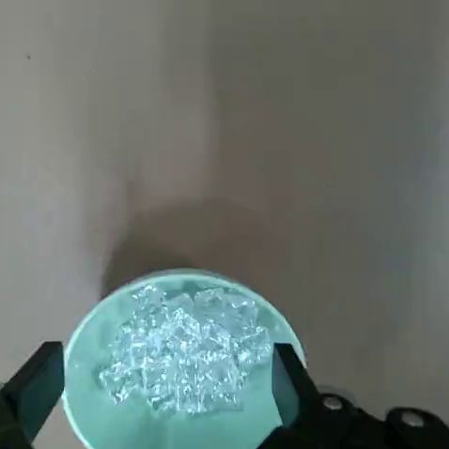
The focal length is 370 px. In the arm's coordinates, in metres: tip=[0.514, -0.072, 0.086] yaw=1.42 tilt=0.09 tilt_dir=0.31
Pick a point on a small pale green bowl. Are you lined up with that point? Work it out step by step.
Small pale green bowl: pixel (105, 425)
Where the gripper would land: (173, 292)
Gap right in the image ≈ -0.043 m
Gap up in the image ≈ -0.081 m
Image right, in the arm's axes = (cos(yaw), sin(yaw)) = (cos(1.42), sin(1.42)) = (0.150, 0.989)
Image up, in the arm's axes = (-sin(yaw), cos(yaw)) = (-0.989, 0.150)
Move = gap right × image right + gap up × image up = -0.043 × (0.150, 0.989) + (-0.081) × (-0.989, 0.150) = (0.074, -0.055) m
New position = tip + move = (0.514, -0.072) + (0.074, -0.055) = (0.588, -0.127) m
Length of the move = √(0.074² + (-0.055)²) = 0.092 m
Lined up (within 0.02 m)? 0.092 ≥ 0.02, so no
